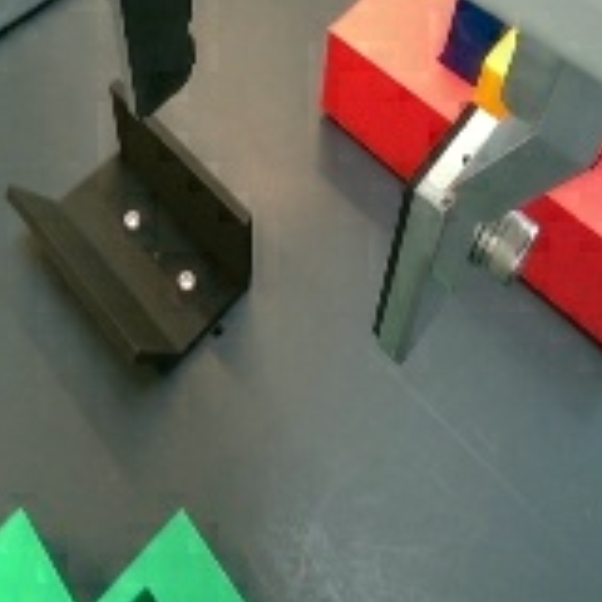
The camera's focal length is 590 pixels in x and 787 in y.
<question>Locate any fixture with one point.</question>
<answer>(141, 250)</answer>
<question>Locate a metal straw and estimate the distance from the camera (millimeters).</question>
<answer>can't see any metal straw</answer>
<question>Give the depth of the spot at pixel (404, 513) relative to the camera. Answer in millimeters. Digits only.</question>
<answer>306</answer>
